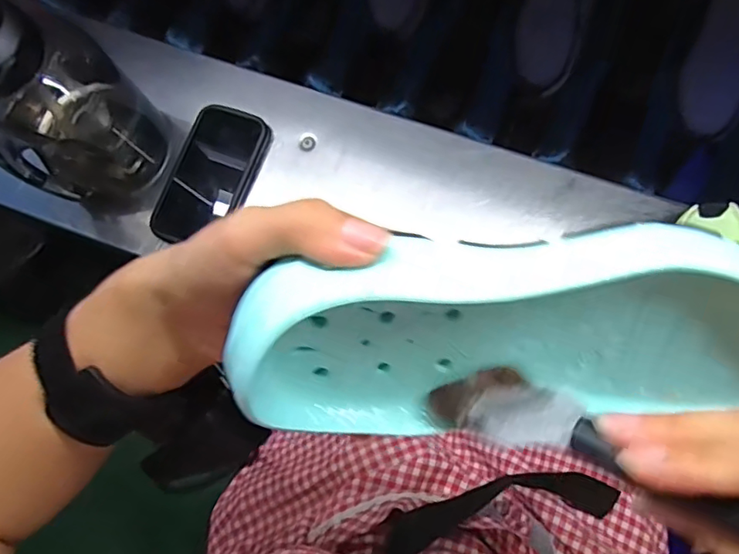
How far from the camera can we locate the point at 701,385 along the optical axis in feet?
0.736

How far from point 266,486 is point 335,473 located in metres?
0.076

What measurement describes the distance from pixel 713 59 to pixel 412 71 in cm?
33.7

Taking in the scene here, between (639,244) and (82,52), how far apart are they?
0.485 meters

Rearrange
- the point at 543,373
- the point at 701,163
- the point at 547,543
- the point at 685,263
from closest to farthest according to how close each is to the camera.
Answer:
the point at 685,263 → the point at 543,373 → the point at 547,543 → the point at 701,163

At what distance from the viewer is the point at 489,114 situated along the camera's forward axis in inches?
24.53

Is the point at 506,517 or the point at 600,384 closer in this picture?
the point at 600,384

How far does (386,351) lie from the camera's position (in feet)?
0.673

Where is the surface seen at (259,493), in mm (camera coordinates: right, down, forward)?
(-99, 199, 523)

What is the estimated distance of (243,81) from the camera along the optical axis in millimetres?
627

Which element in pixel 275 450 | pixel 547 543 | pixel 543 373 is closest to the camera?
pixel 543 373

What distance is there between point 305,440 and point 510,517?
207mm

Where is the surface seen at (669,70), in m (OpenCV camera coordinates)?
(0.349, -0.239, 0.610)

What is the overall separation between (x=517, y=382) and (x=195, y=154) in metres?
0.495

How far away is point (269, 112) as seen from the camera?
2.013 ft

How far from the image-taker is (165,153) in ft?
1.984

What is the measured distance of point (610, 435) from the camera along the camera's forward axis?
6.99 inches

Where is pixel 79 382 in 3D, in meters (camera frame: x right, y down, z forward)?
(-0.120, 0.044, 0.243)

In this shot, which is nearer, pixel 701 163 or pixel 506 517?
pixel 506 517

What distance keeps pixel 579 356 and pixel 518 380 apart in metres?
0.028

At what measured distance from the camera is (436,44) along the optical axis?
65.0cm

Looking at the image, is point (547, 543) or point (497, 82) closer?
point (547, 543)

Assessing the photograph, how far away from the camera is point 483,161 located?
565mm
